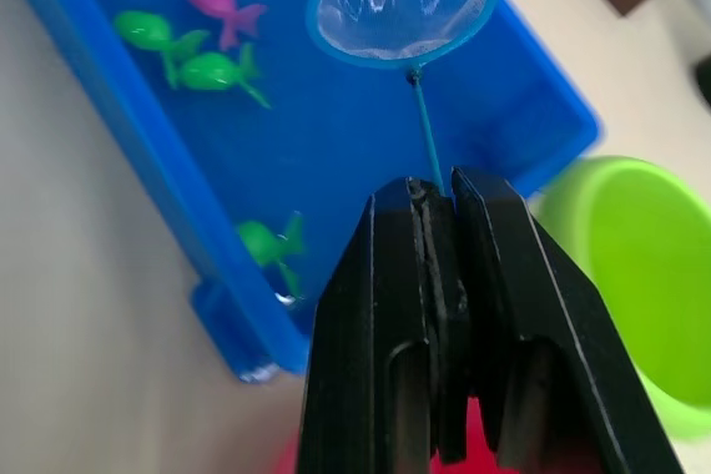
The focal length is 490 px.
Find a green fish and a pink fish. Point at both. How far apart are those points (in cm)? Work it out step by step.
Green fish: at (212, 71), depth ≈ 21.6 cm
Pink fish: at (215, 0), depth ≈ 23.3 cm
Gap in the image plane ≈ 3.8 cm
Depth gap = 23.3 - 21.6 = 1.7 cm
Straight-line distance = √(gap in the image plane² + depth gap²) = √(3.8² + 1.7²) = 4.2 cm
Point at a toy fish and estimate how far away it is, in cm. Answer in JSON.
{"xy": [145, 30], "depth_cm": 21.1}
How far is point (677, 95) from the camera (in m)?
0.459
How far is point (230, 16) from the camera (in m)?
0.237
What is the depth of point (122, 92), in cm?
15.1
